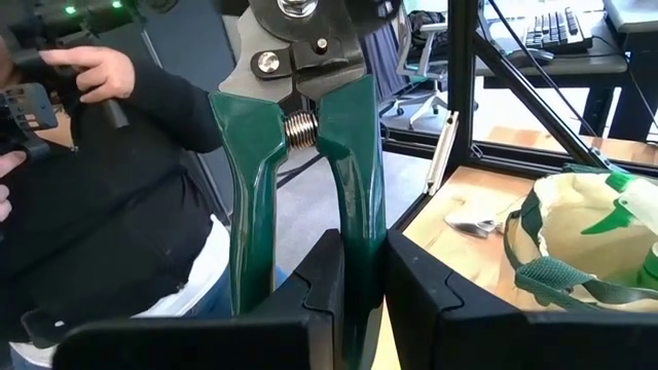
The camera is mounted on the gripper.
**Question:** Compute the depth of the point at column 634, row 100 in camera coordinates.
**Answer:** ~75.5 centimeters.

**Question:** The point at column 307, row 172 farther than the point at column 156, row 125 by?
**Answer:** ~192.7 centimeters.

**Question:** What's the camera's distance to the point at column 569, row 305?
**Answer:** ~22.0 centimeters.

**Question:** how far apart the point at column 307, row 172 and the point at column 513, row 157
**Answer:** ~193.0 centimeters.

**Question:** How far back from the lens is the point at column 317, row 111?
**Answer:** ~10.5 centimeters.

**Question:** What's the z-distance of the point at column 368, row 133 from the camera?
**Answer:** ~9.8 centimeters.

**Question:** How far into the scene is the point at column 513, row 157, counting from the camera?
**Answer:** ~60.3 centimeters.

